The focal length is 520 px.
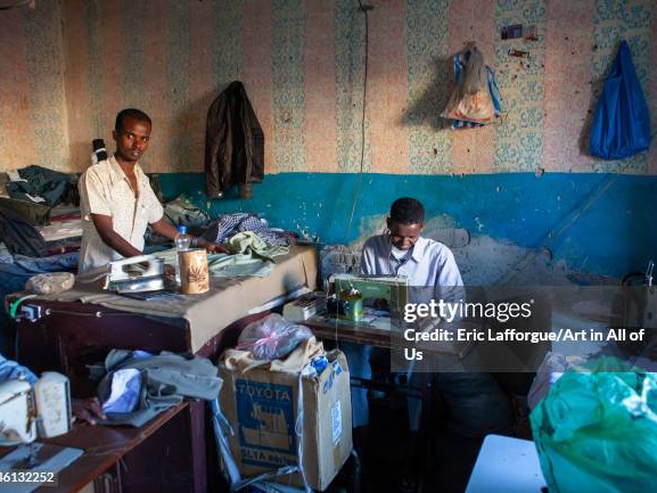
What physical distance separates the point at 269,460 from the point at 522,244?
1.98 metres

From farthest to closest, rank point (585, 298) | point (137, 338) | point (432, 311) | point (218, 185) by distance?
1. point (218, 185)
2. point (585, 298)
3. point (432, 311)
4. point (137, 338)

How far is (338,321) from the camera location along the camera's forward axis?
8.37 ft

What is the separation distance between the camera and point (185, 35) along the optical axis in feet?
13.2

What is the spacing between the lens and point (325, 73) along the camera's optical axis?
3.63 m

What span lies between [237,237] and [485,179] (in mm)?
1569

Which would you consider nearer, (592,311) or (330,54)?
(592,311)

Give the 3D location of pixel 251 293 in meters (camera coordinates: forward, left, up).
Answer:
(2.59, 0.38, -0.23)

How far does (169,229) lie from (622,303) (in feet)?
8.36

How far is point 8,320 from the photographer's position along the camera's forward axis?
9.97ft

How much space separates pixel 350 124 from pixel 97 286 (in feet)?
6.56

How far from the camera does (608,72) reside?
2.88m

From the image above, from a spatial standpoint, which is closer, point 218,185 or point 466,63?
point 466,63

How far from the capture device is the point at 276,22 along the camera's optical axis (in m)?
3.72

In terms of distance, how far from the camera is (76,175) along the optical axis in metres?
4.56

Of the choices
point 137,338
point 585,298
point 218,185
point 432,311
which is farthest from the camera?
point 218,185

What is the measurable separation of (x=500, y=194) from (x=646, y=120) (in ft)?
2.77

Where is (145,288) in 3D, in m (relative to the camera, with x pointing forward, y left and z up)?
(2.25, 0.79, -0.18)

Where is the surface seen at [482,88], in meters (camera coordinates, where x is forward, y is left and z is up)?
(3.03, -0.89, 0.92)

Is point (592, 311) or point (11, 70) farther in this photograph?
point (11, 70)

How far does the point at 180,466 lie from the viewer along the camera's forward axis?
2105 millimetres

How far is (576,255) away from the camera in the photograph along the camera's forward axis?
310 centimetres

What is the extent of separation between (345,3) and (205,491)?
118 inches
